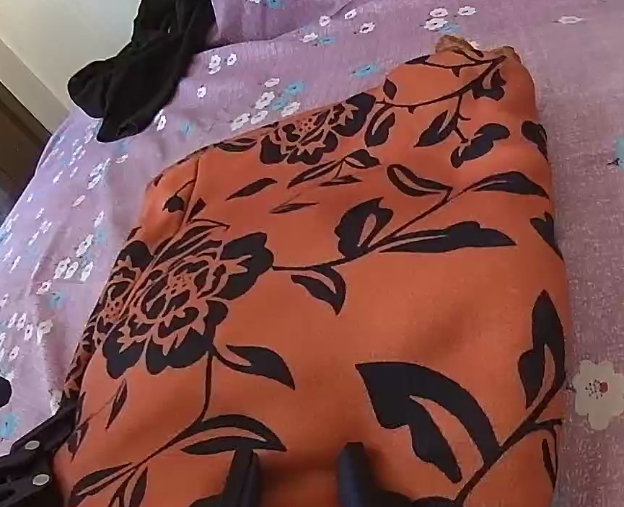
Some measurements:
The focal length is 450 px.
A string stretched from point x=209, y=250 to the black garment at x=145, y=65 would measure 0.54 m.
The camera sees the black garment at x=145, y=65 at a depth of 0.60 m.
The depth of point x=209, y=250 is 0.18 m.
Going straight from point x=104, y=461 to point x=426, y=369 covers 0.11 m.
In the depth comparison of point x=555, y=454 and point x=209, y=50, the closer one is point x=555, y=454.
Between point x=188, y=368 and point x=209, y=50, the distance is 0.61 m.
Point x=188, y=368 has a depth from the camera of 0.14 m.
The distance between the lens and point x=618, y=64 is 0.23 m.
